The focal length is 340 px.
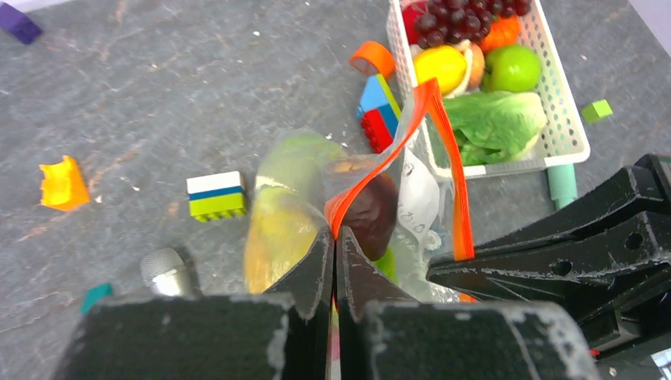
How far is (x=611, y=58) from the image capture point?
22.35 inches

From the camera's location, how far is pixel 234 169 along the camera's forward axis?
1.533 feet

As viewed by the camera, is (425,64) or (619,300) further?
(425,64)

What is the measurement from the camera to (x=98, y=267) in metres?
0.42

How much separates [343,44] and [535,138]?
31.1 cm

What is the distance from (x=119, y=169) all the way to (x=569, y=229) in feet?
1.65

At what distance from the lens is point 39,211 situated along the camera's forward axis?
0.43m

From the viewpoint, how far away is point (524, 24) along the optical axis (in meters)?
0.50

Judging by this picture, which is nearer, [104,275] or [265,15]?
[104,275]

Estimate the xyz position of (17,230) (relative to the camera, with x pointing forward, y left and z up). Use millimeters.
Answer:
(425, 406, -50)

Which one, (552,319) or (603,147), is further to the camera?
(603,147)

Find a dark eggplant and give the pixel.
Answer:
(373, 210)

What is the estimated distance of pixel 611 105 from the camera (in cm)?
54.4

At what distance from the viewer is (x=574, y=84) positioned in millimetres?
548

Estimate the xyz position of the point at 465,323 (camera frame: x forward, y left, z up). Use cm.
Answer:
(3.2, -1.2, -1.2)

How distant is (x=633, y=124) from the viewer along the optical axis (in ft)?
1.76

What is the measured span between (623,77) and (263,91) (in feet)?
1.92

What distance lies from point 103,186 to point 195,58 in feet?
0.73
